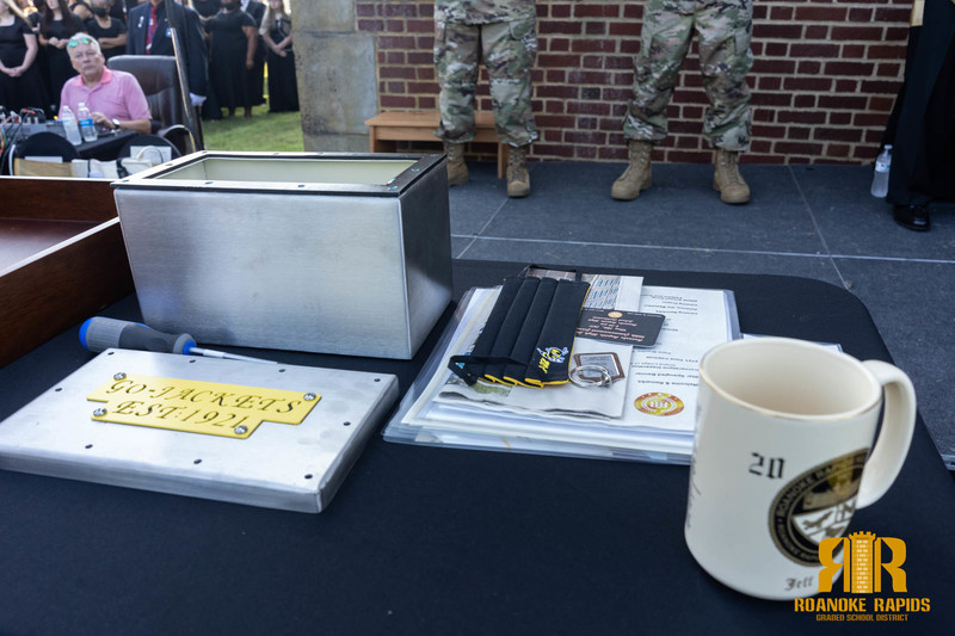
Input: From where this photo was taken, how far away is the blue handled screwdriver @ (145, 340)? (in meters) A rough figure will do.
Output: 0.89 meters.
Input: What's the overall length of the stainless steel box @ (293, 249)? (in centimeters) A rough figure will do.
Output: 30 centimeters.
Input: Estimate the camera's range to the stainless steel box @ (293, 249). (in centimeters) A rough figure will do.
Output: 86 centimeters.
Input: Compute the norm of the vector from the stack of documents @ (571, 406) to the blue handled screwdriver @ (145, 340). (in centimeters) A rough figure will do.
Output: 40 centimeters.
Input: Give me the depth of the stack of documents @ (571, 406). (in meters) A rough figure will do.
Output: 0.78 meters.
